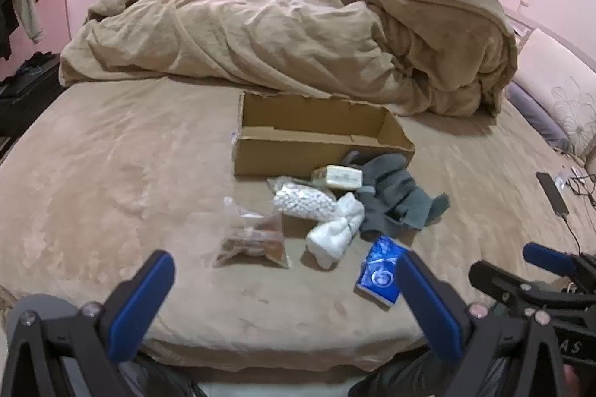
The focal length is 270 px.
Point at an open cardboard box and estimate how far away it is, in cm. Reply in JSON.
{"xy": [320, 149], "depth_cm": 32.8}
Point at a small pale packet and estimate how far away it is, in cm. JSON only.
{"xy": [339, 177], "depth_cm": 30.3}
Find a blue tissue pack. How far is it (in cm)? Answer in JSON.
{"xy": [380, 272], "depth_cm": 27.5}
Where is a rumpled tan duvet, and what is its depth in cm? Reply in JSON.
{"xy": [285, 31], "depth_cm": 48.3}
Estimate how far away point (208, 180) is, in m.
0.349
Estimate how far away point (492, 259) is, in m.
0.314
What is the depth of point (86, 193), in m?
0.303
